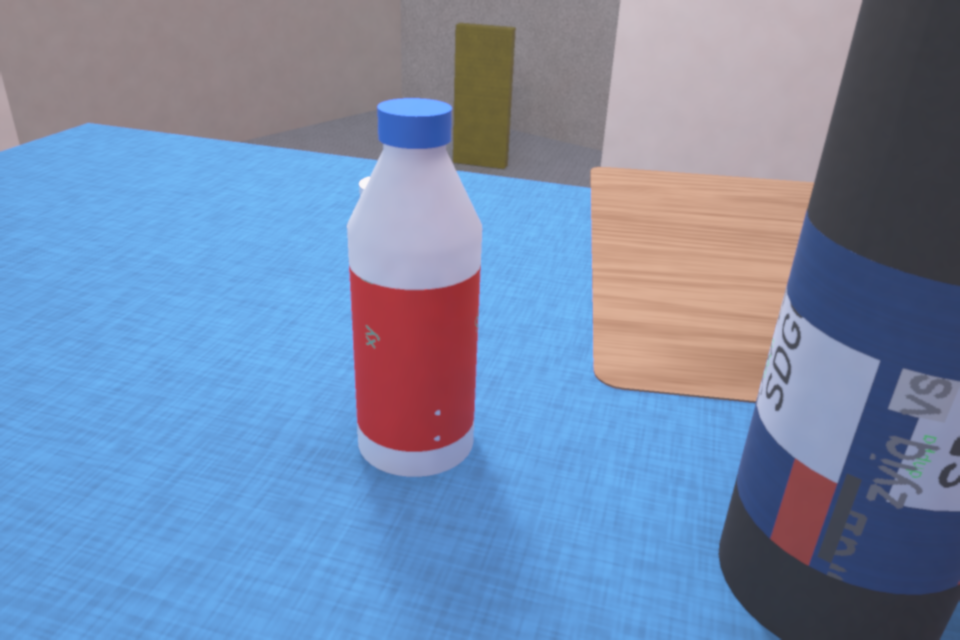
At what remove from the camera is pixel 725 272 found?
576 millimetres

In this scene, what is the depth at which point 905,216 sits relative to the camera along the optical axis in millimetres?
208

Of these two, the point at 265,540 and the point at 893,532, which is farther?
the point at 265,540

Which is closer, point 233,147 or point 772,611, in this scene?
point 772,611

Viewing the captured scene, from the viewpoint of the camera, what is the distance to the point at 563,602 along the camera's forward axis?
0.980ft

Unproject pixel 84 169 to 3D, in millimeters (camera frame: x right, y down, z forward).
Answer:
(-387, -147, 734)

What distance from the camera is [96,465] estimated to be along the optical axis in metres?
0.36

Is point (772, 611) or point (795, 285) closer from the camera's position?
point (795, 285)

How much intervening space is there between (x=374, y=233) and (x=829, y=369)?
0.579 ft

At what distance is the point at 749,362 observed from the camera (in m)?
0.46

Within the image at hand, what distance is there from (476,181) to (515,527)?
1.554 feet

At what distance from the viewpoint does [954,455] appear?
0.23 m

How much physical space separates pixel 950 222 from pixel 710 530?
18.3 centimetres

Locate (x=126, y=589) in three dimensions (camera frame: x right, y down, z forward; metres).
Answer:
(-0.139, 0.106, 0.296)

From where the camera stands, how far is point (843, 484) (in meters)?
0.25

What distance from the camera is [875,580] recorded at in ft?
0.84

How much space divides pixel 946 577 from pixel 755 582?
6.4 cm
